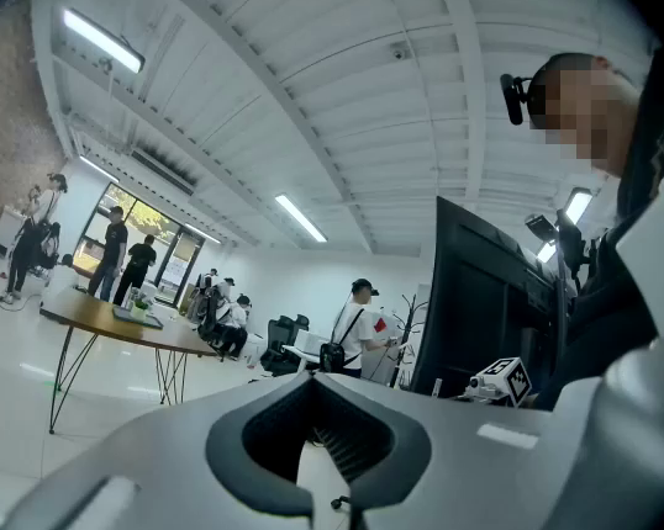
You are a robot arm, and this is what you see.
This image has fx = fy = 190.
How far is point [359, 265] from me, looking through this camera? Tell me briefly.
Estimated at 3.65 m.
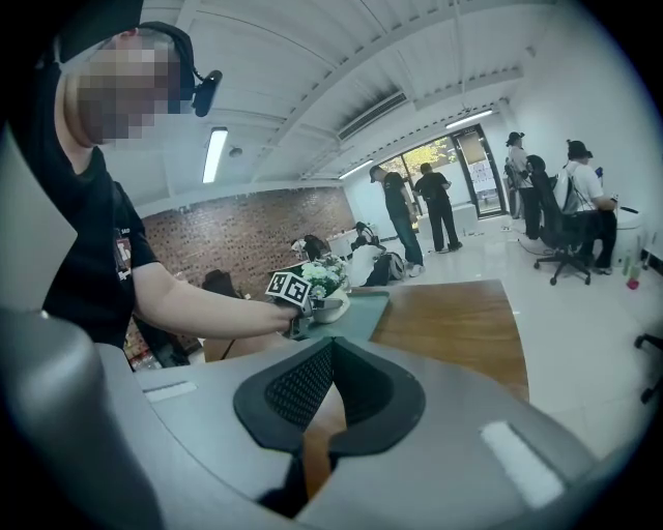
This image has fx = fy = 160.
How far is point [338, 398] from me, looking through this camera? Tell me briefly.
Estimated at 0.22 m.
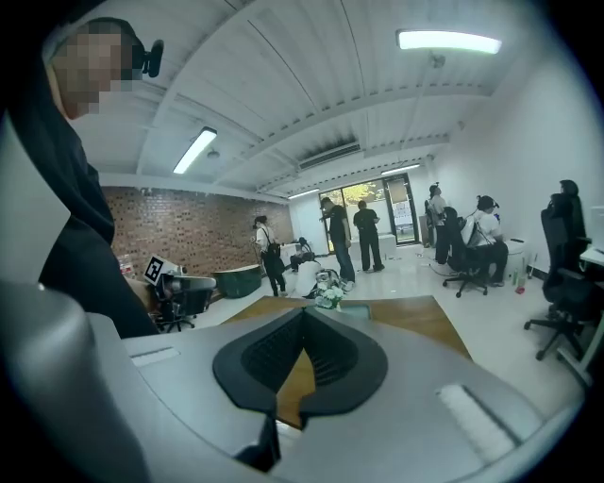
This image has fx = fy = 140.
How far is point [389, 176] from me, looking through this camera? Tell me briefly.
Estimated at 4.63 m.
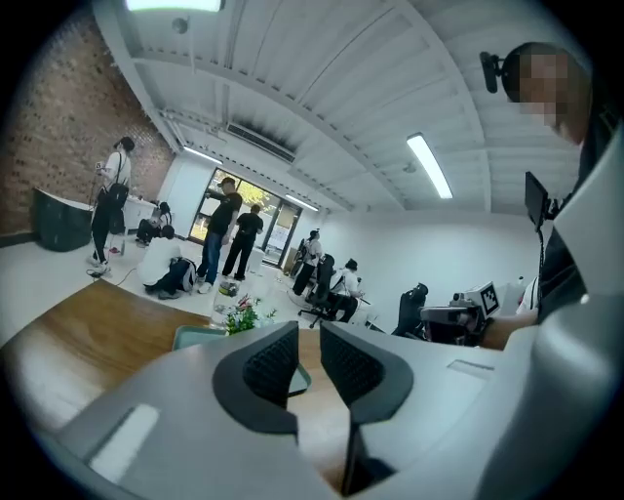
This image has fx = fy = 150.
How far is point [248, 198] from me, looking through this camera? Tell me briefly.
Estimated at 4.92 m.
